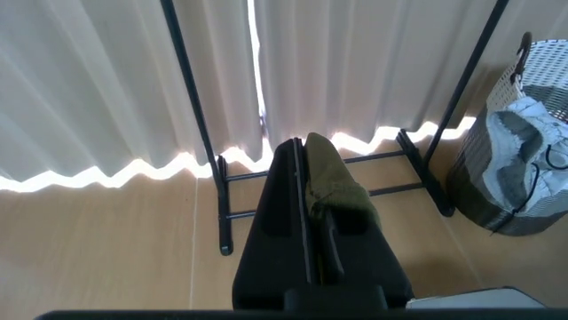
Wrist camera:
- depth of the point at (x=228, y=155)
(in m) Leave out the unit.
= 1.174
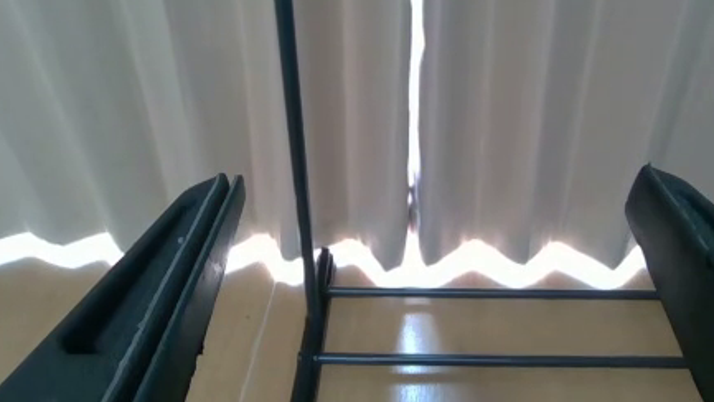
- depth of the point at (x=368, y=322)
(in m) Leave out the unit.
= 1.026
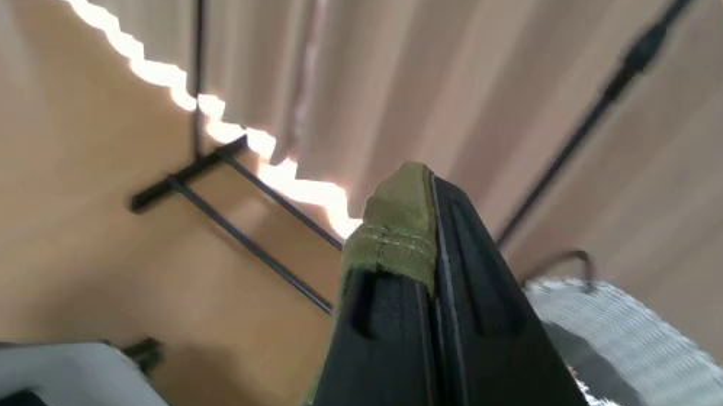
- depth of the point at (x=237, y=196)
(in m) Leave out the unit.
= 1.275
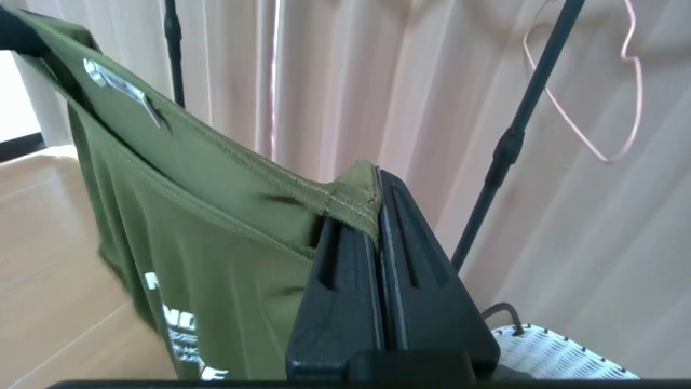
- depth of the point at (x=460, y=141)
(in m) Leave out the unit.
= 0.770
